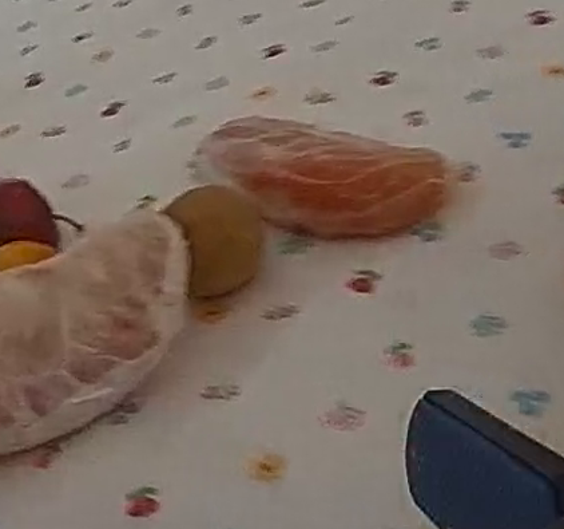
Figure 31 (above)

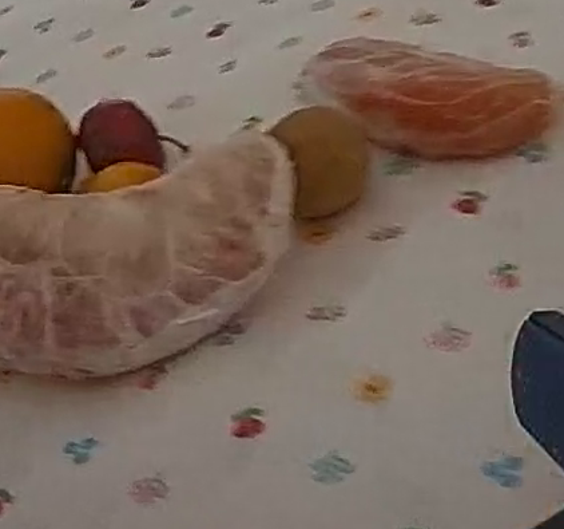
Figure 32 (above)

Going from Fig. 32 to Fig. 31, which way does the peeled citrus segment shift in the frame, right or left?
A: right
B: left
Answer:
B
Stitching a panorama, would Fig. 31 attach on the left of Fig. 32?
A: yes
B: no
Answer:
B
